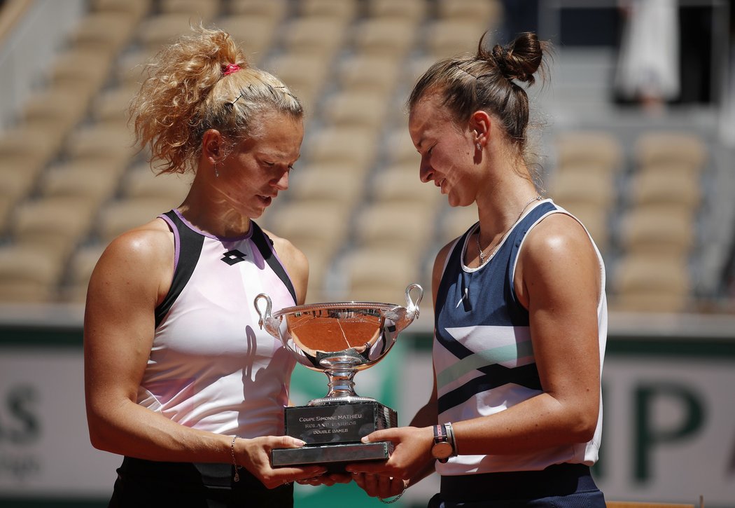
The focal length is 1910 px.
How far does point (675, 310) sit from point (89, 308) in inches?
257

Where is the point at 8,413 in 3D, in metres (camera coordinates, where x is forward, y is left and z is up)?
(8.78, 1.66, -0.73)

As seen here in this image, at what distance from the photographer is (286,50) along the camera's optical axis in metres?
17.2

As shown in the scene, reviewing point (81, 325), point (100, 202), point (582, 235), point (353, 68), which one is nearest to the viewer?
point (582, 235)

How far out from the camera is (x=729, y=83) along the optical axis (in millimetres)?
16969

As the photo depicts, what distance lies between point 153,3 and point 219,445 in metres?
15.9

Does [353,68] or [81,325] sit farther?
[353,68]

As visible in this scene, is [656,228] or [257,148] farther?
[656,228]

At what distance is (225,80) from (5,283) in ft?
25.4

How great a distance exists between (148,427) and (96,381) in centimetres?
15

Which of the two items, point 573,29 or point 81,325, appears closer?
point 81,325

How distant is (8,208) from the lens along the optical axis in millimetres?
13578

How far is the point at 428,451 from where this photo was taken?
3.51 meters

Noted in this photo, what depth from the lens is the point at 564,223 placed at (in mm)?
3514

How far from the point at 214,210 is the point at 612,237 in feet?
30.3

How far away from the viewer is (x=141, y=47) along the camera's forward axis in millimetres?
17453

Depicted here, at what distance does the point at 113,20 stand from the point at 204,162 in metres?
14.1

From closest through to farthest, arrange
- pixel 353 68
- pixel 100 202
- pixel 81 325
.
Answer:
pixel 81 325 < pixel 100 202 < pixel 353 68

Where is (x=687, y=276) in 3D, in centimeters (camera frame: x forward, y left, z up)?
(1162, -195, -14)

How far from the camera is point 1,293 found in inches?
435

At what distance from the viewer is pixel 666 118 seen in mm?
14953

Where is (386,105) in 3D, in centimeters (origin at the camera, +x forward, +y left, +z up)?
(1565, -15, 122)

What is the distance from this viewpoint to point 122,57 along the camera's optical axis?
685 inches
